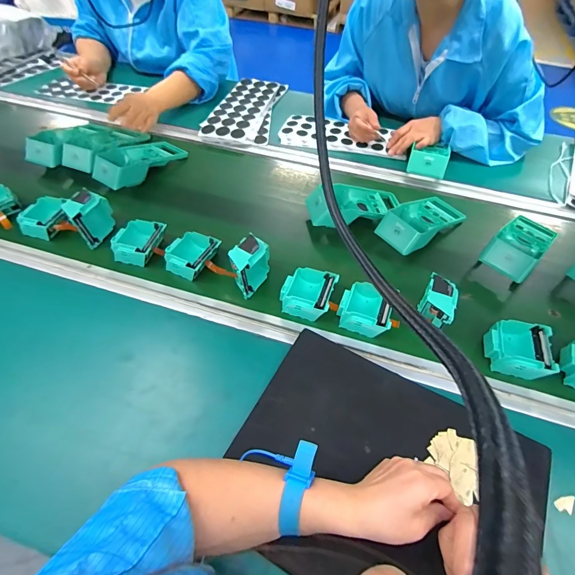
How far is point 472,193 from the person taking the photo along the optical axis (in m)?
0.711

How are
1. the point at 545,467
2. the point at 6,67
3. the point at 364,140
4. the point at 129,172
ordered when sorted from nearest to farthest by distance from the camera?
the point at 545,467
the point at 129,172
the point at 364,140
the point at 6,67

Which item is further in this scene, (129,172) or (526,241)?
(129,172)

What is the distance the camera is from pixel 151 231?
62.1 cm

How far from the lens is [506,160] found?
742mm

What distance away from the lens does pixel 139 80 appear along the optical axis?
3.682 feet

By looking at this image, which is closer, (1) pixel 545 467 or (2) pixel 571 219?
(1) pixel 545 467

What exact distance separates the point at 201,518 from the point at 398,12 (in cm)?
95.4

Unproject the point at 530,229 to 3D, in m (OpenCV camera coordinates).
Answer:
(0.465, -0.110, 0.606)

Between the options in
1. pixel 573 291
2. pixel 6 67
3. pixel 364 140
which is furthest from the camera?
pixel 6 67

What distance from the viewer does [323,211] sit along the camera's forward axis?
617 millimetres

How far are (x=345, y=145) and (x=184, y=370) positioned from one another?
61.7 centimetres

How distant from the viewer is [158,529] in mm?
268

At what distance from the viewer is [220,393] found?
1.471 ft

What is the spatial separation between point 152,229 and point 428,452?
1.834 ft

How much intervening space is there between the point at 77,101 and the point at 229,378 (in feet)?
3.108

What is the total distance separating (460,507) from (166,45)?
1253 millimetres

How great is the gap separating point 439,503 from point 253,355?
0.284m

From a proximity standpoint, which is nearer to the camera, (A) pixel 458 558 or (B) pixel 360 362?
(A) pixel 458 558

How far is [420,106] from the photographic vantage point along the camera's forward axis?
81.1 centimetres

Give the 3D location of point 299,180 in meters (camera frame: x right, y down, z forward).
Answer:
(0.030, -0.234, 0.737)

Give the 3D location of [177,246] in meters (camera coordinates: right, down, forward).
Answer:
(-0.184, -0.069, 0.588)

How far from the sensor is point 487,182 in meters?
0.750
